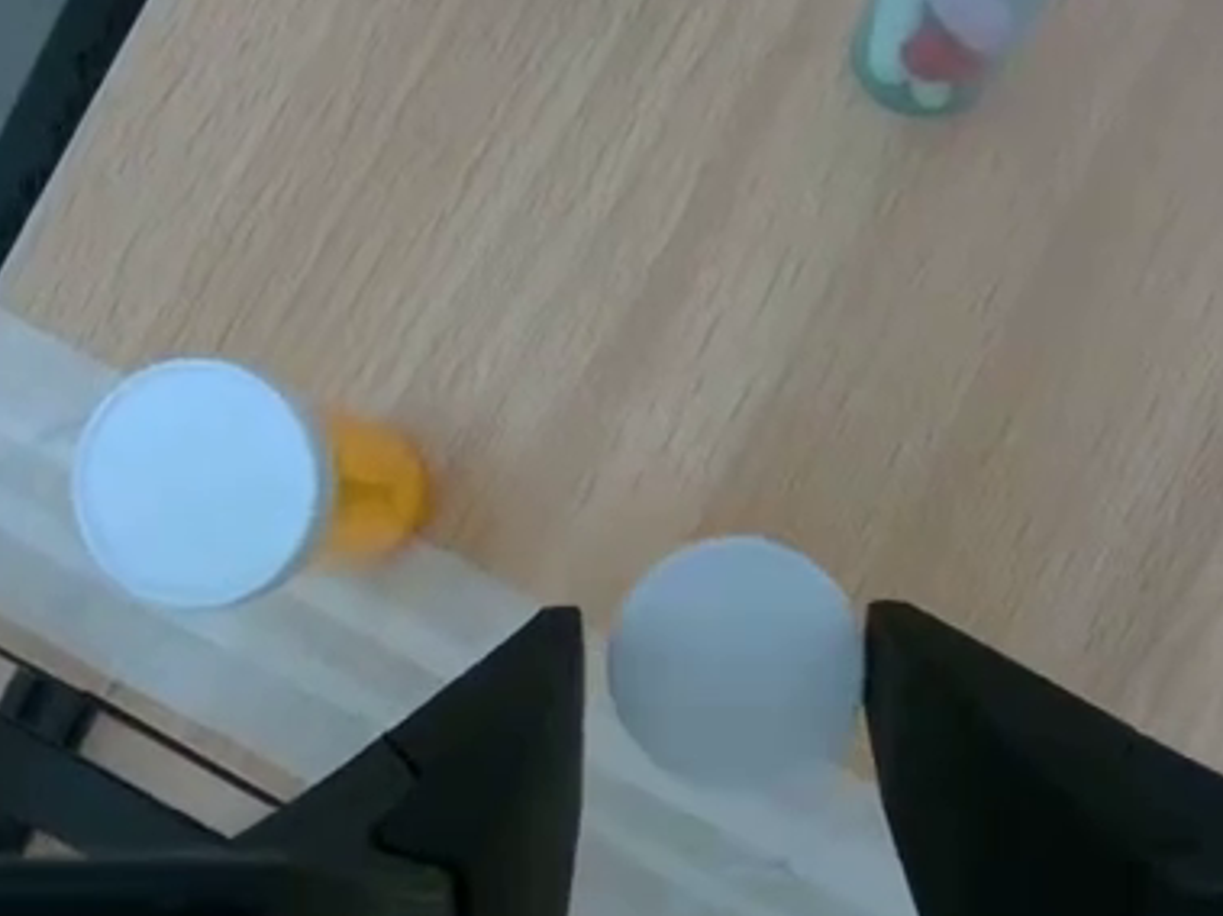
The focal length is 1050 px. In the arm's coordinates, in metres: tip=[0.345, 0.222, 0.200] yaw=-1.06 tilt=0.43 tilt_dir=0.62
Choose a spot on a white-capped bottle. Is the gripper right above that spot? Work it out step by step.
White-capped bottle: pixel (734, 656)
Spot straight below the gripper: (723, 653)
Error right in the picture ≈ 0.001 m
Error up in the picture ≈ 0.000 m
Picture right, in the arm's axes = (cos(yaw), sin(yaw)) = (cos(-1.06), sin(-1.06)) = (0.489, -0.872)
Picture up, in the arm's axes = (-sin(yaw), cos(yaw)) = (0.872, 0.489)
Move = error right × picture right + error up × picture up = 0.001 × (0.489, -0.872) + 0.000 × (0.872, 0.489) = (0.000, -0.001) m
New position = tip + move = (0.345, 0.222) + (0.000, -0.001) = (0.345, 0.221) m
Distance to move = √(0.000² + (-0.001)²) = 0.001 m
Lined up (within 0.02 m)? 0.001 < 0.02, so yes
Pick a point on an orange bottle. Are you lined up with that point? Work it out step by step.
Orange bottle: pixel (230, 485)
Spot straight below the gripper: (723, 653)
Error right in the picture ≈ -0.050 m
Error up in the picture ≈ 0.018 m
Picture right, in the arm's axes = (cos(yaw), sin(yaw)) = (cos(-1.06), sin(-1.06)) = (0.489, -0.872)
Picture up, in the arm's axes = (-sin(yaw), cos(yaw)) = (0.872, 0.489)
Move = error right × picture right + error up × picture up = -0.050 × (0.489, -0.872) + 0.018 × (0.872, 0.489) = (-0.009, 0.052) m
New position = tip + move = (0.345, 0.222) + (-0.009, 0.052) = (0.336, 0.274) m
Distance to move = √((-0.009)² + 0.052²) = 0.053 m
Lined up (within 0.02 m)? 0.053 ≥ 0.02, so no
